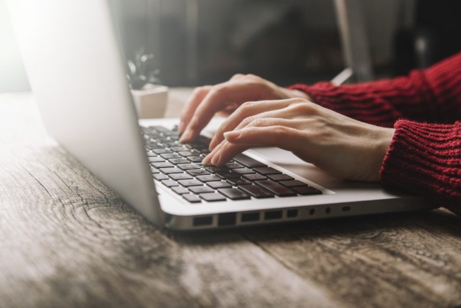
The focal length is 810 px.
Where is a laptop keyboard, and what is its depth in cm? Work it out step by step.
Position in the image: (213, 178)
Opposite edges: (147, 153), (321, 193)
Span in the image = sqrt((321 - 147)^2 + (193 - 153)^2) = 179 px
Real span ≈ 15.2 cm
Depth = focal length * real span / span in the image = 810 * 15.2 / 179 = 68.8 cm
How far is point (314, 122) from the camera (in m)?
0.708
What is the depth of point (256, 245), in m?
0.594
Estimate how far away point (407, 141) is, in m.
0.698
